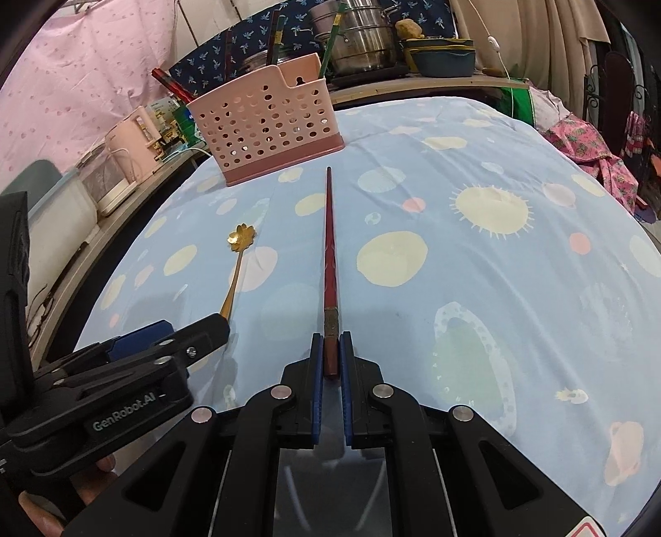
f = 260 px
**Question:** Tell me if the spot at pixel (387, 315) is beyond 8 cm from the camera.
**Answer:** yes

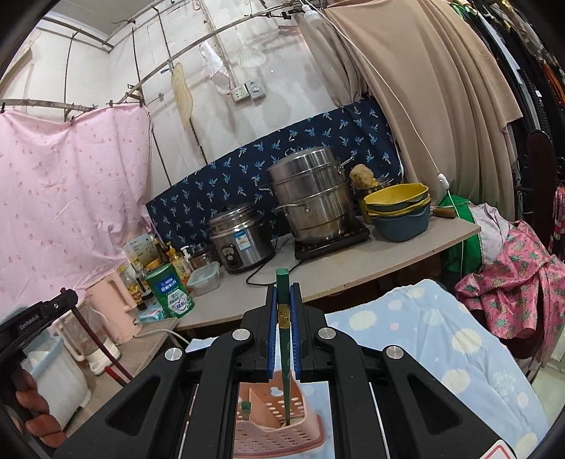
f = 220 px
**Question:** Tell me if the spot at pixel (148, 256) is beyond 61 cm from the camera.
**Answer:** yes

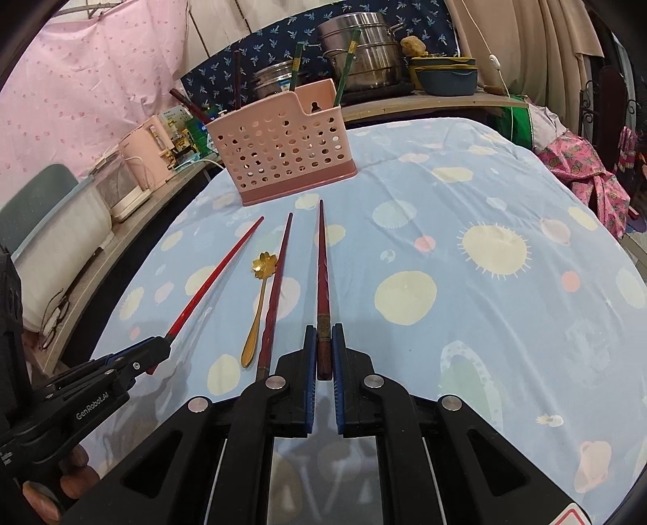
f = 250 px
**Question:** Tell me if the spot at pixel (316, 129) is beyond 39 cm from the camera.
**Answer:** no

